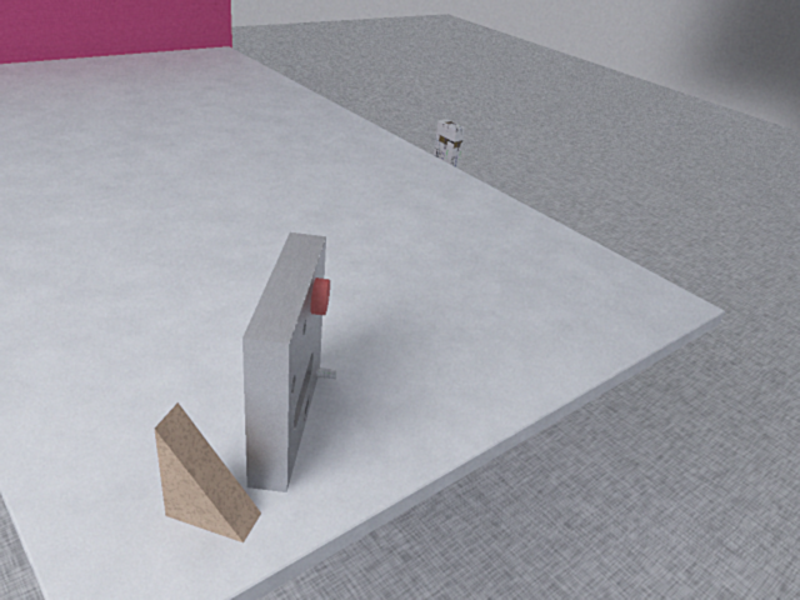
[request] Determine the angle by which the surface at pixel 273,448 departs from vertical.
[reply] 0°.
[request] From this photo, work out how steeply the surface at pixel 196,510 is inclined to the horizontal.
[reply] 90°.
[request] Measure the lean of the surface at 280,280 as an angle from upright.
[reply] 90°.
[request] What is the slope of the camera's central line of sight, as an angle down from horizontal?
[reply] 33°.
